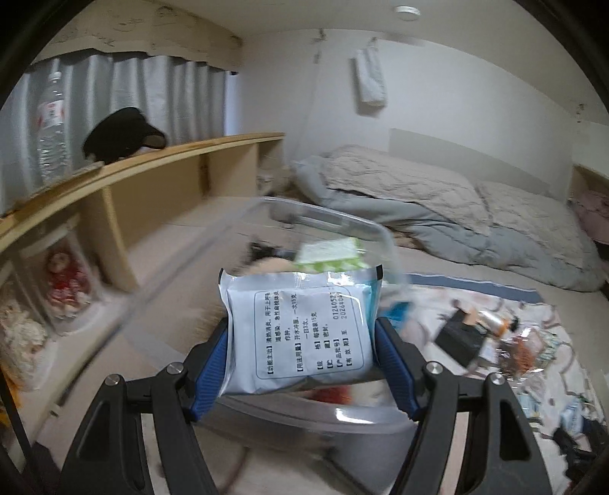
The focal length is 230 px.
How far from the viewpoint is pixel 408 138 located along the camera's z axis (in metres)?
0.970

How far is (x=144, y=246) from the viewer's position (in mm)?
599

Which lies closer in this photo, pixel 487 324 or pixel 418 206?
pixel 487 324

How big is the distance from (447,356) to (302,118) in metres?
1.187

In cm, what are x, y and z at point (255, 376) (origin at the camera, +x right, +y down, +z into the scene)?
(-2.1, 5.1, 9.5)

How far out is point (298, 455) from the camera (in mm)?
228

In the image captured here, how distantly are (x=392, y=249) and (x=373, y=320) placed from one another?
0.262 metres

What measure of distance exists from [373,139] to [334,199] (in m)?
0.546

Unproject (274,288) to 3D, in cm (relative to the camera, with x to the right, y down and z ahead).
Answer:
(-1.5, 1.4, 12.2)

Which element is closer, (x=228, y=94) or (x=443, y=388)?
(x=443, y=388)

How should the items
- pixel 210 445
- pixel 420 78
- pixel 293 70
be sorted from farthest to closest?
pixel 293 70 > pixel 420 78 > pixel 210 445

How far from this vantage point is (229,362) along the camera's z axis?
0.099 metres

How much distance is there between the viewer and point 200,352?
0.081m

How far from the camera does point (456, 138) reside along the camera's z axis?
890mm

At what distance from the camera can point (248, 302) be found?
116 millimetres

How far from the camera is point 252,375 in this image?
0.095 m

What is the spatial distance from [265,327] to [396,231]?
758 mm

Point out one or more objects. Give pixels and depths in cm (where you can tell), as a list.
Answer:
- clear plastic bin (343, 221)
- pale blue medicine sachet (301, 335): 10.6 cm
- wooden shelf (152, 164): 39.1 cm
